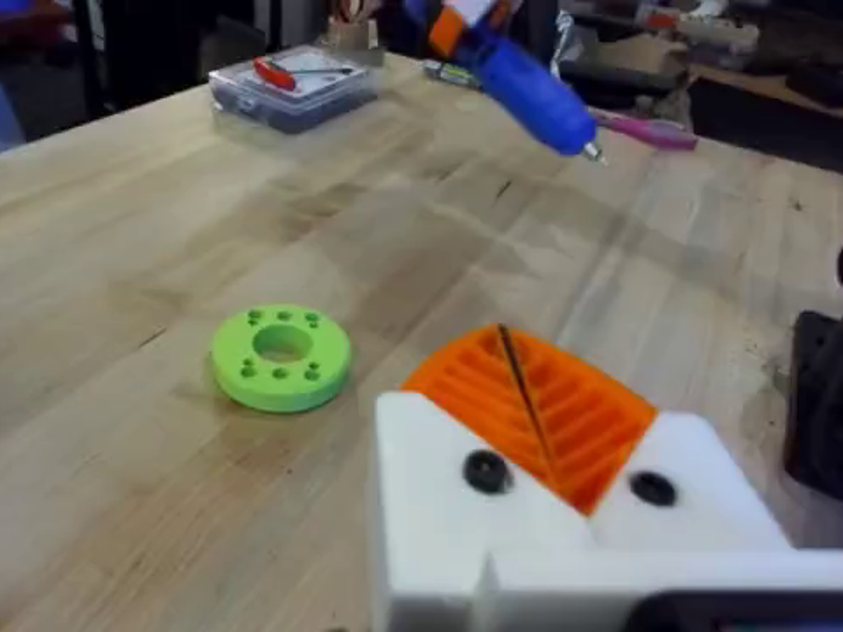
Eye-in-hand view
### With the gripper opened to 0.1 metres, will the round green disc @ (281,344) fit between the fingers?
yes

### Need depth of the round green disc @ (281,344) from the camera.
0.428 metres

